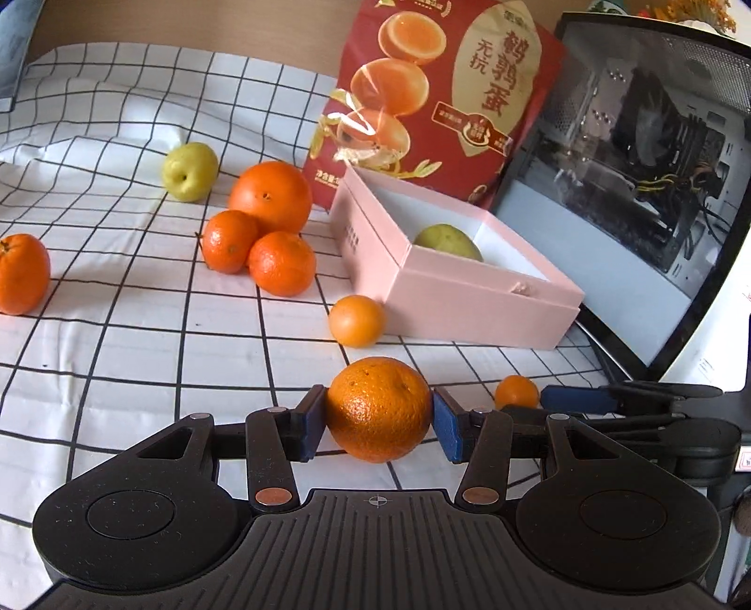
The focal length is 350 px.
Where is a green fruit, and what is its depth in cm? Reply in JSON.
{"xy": [444, 238], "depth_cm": 30.5}
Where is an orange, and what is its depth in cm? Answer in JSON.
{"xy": [379, 405], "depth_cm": 12.3}
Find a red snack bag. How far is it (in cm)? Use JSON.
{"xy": [441, 85], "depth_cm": 33.7}
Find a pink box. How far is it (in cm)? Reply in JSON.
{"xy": [512, 299], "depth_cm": 25.4}
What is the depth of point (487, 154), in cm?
38.9
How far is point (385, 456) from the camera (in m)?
0.13
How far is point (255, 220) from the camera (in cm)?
22.9
